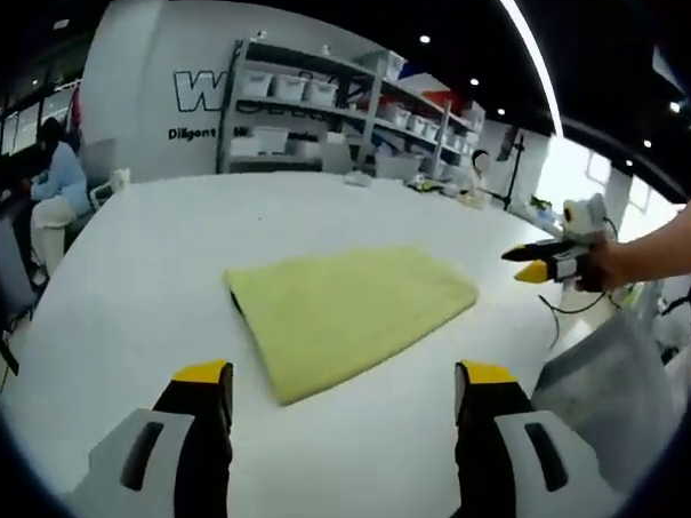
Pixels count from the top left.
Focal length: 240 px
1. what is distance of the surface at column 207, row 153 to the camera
Approximately 207.0 cm
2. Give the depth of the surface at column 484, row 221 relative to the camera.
Approximately 101.9 cm
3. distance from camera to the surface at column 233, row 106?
Approximately 153.9 cm
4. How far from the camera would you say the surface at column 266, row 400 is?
Approximately 17.8 cm
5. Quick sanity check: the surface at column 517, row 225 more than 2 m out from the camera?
Nope
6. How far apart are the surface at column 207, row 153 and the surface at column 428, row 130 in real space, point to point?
Approximately 291.3 cm
